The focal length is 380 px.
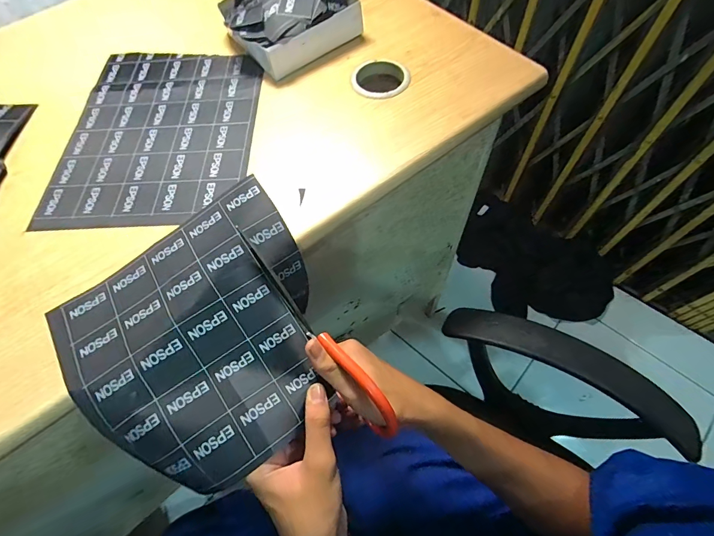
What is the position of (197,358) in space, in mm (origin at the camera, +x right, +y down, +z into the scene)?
(-128, 72, 301)

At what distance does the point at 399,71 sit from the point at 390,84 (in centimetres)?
1.9

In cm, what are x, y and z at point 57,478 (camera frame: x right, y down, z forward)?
(-41.3, 29.1, 51.8)

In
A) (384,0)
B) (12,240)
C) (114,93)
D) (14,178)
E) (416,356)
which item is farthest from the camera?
(416,356)

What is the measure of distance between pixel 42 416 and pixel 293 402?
0.192 meters

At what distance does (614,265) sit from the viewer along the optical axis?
1.065 metres

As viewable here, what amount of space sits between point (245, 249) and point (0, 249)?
0.243 m

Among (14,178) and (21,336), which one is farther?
(14,178)

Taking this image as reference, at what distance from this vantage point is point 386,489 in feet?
1.444

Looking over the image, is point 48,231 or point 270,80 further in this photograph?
point 270,80

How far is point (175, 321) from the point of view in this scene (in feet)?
0.989

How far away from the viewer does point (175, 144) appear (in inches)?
16.06

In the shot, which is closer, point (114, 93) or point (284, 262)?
point (284, 262)

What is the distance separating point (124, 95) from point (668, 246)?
115.7 cm

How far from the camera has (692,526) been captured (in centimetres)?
24.3

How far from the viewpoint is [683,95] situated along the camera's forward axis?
2.266 ft

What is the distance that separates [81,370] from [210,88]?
33.2cm

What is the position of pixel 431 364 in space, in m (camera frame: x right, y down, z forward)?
(0.203, 0.263, 1.021)

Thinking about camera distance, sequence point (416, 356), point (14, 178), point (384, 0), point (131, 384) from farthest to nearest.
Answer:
1. point (416, 356)
2. point (384, 0)
3. point (14, 178)
4. point (131, 384)

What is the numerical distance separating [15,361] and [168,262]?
140 mm

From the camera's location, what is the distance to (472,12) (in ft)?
2.730

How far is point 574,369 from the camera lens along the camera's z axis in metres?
0.429

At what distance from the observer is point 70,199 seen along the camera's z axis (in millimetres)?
380
